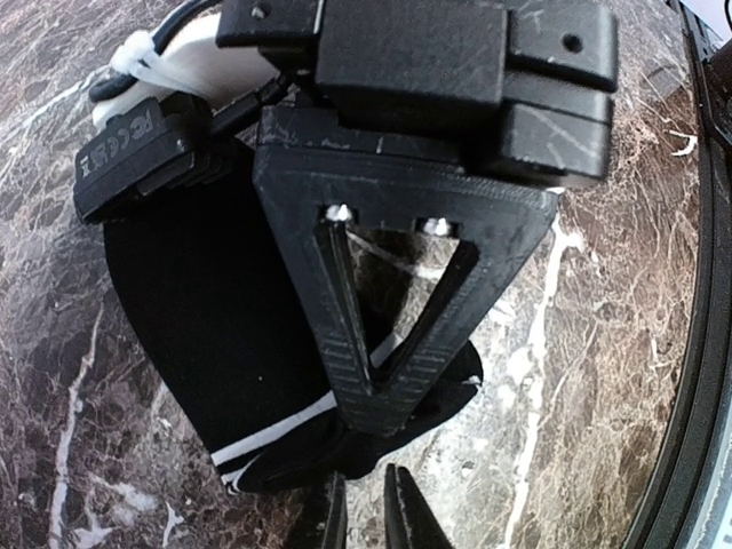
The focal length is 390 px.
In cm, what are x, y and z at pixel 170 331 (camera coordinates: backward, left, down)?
(-12.4, 6.4, 1.9)

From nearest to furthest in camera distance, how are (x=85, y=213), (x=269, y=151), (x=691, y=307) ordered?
(x=269, y=151) < (x=85, y=213) < (x=691, y=307)

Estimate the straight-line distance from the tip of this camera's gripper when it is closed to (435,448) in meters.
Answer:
0.043

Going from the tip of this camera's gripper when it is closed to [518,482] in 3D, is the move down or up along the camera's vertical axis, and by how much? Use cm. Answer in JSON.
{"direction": "down", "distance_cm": 2.4}

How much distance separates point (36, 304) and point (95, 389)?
0.044 meters

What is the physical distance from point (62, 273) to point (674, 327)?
0.284 m

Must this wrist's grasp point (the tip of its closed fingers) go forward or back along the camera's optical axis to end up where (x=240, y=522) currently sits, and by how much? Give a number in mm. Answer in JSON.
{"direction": "forward", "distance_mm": 19}

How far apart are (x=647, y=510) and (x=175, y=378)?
215 mm

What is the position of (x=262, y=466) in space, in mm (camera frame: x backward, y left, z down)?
(-114, 30, 61)

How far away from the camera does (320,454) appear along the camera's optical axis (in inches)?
4.48

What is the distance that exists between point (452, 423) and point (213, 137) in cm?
12.2

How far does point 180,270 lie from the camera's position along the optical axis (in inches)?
5.12

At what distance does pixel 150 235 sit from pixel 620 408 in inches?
8.17

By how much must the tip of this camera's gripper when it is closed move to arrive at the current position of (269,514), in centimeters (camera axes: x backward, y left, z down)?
(-2.1, 3.2, 2.6)

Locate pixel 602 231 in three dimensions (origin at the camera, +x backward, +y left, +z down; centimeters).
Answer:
(-16.4, -11.9, -2.2)

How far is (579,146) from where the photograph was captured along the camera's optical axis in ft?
0.162

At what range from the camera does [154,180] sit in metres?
0.096

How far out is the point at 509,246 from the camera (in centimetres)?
7.8

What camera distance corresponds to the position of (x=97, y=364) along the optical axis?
11.8cm

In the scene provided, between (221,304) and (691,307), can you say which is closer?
(221,304)

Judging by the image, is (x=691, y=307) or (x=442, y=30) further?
(x=691, y=307)

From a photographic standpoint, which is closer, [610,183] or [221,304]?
[221,304]

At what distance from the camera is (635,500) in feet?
0.423

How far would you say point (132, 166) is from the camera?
0.093 m

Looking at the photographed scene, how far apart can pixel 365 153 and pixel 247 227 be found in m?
0.074

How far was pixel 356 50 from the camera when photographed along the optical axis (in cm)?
4.8

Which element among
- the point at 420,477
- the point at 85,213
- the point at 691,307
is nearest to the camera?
the point at 85,213
